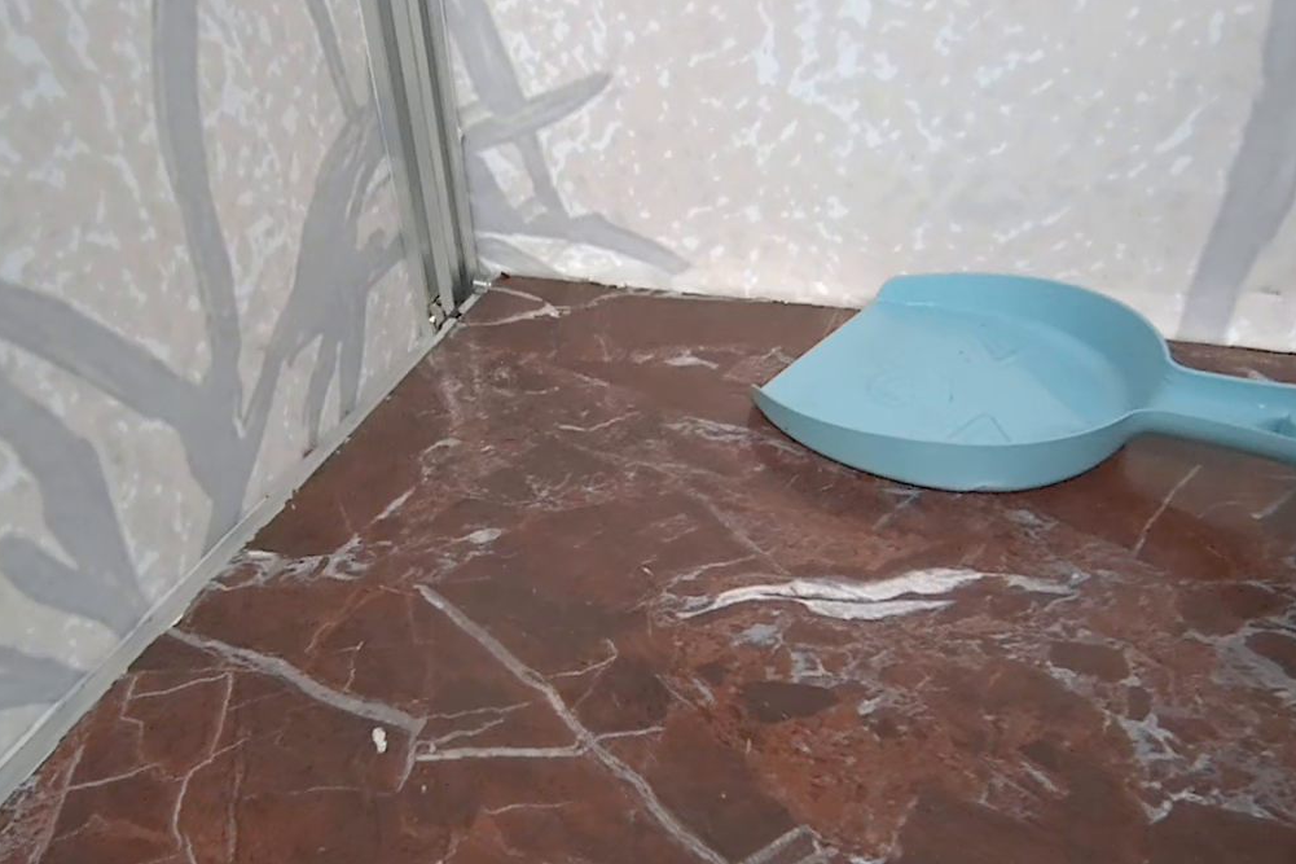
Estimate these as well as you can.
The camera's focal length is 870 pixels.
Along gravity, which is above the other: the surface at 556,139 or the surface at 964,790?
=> The surface at 556,139.
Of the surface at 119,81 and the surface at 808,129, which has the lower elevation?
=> The surface at 808,129.
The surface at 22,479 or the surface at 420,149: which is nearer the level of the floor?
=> The surface at 22,479.
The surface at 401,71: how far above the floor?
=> Approximately 9.9 centimeters.
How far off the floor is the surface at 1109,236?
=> Approximately 2.3 centimeters.
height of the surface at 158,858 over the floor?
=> Approximately 0.0 centimeters.
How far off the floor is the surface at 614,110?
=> Approximately 7.2 centimeters.
